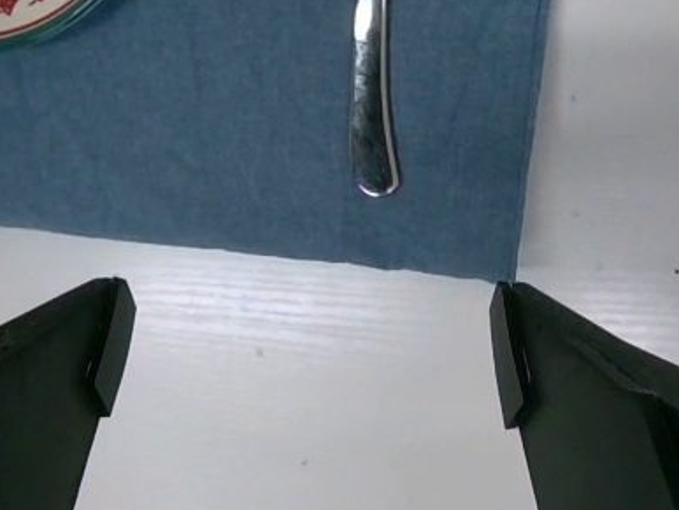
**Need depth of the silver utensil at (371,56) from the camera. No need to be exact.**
~10 in

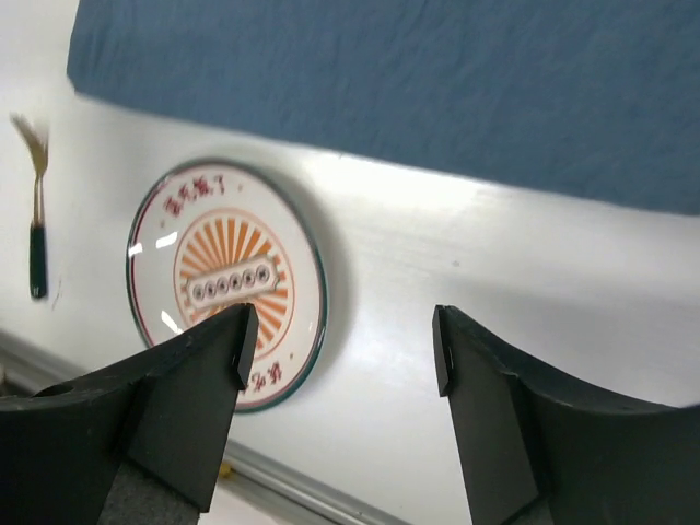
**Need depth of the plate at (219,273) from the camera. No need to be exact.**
~14 in

